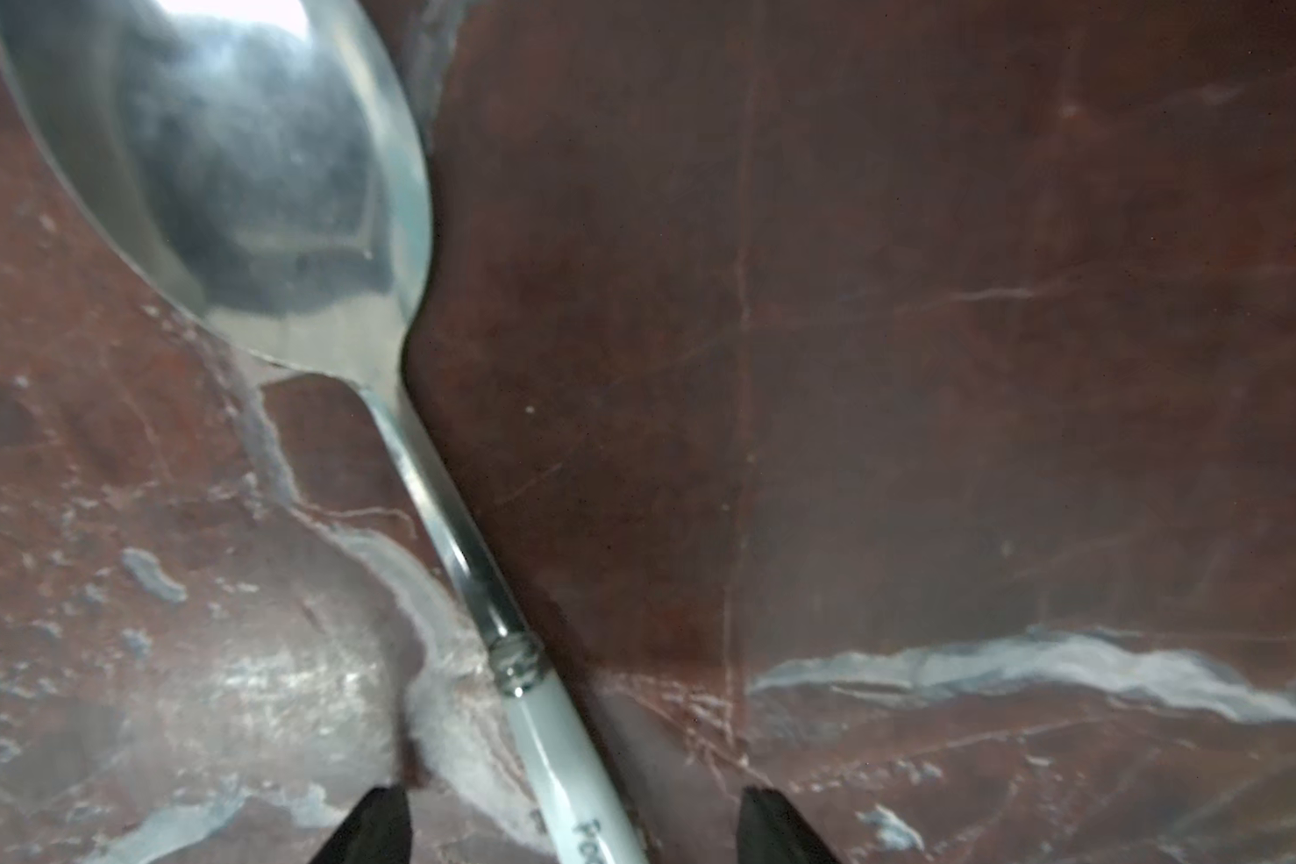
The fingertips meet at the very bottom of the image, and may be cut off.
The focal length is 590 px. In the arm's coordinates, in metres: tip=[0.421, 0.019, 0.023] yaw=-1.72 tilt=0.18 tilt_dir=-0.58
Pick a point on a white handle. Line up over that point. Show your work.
White handle: at (593, 827)
Where the gripper would land: (575, 820)
Gap right in the picture ≈ 0.002 m
Gap up in the picture ≈ 0.000 m
Picture right, in the arm's axes = (cos(yaw), sin(yaw)) = (cos(-1.72), sin(-1.72)) = (-0.149, -0.989)
Picture up, in the arm's axes = (-sin(yaw), cos(yaw)) = (0.989, -0.149)
Move = gap right × picture right + gap up × picture up = 0.002 × (-0.149, -0.989) + 0.000 × (0.989, -0.149) = (0.000, -0.002) m
Goal = tip + move = (0.421, 0.019) + (0.000, -0.002) = (0.421, 0.017) m
Length of the move = √(0.000² + (-0.002)²) = 0.002 m
Lined up already (within 0.02 m)? 0.002 < 0.02, so yes
